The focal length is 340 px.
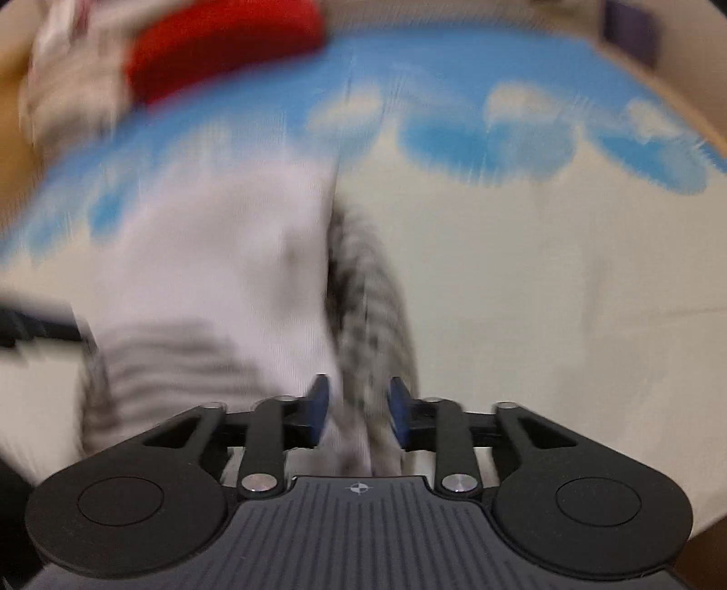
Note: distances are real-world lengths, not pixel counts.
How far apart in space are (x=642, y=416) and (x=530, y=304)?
143mm

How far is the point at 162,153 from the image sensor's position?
22.28 inches

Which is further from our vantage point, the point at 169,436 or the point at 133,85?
the point at 133,85

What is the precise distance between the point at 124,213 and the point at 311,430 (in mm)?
581

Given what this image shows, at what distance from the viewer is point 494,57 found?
600mm

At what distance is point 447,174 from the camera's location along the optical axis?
0.376m

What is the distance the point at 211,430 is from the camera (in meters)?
0.074

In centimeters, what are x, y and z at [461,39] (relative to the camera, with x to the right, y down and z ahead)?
(28.3, -74.7, 70.4)

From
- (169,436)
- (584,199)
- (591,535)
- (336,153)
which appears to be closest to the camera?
(591,535)

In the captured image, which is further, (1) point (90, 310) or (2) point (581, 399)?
(1) point (90, 310)

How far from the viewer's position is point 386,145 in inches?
16.83

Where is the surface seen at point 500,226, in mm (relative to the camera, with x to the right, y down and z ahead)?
(142, -80, 319)

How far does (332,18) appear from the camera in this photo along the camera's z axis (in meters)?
0.940

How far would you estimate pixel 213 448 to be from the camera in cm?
7.1

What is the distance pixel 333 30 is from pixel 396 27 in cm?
23.2

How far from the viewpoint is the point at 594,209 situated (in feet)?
1.034

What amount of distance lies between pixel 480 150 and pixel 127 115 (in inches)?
40.56

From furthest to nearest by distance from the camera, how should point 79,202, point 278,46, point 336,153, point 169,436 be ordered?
point 278,46
point 79,202
point 336,153
point 169,436

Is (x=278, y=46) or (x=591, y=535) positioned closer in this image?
(x=591, y=535)

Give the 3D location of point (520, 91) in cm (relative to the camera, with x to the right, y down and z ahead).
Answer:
(29.8, -39.9, 48.9)

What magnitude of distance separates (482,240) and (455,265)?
42mm

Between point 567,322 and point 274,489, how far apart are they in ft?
0.904

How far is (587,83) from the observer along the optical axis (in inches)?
19.79
